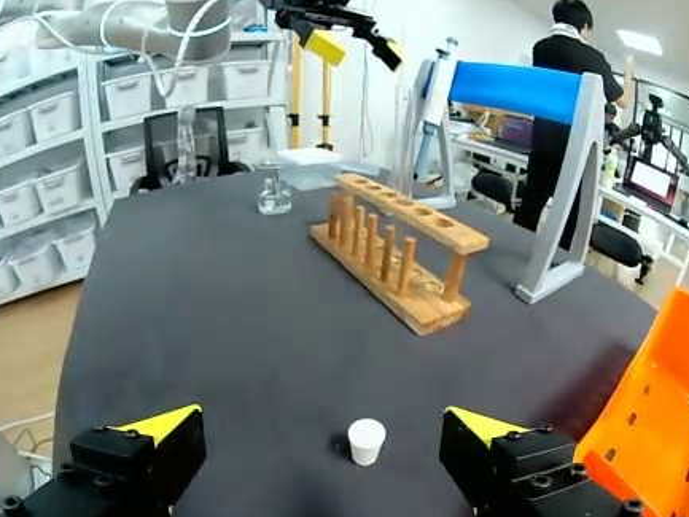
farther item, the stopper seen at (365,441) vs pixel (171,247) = pixel (171,247)
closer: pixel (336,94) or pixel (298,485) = pixel (298,485)
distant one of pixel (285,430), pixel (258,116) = pixel (258,116)
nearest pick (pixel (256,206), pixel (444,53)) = pixel (444,53)
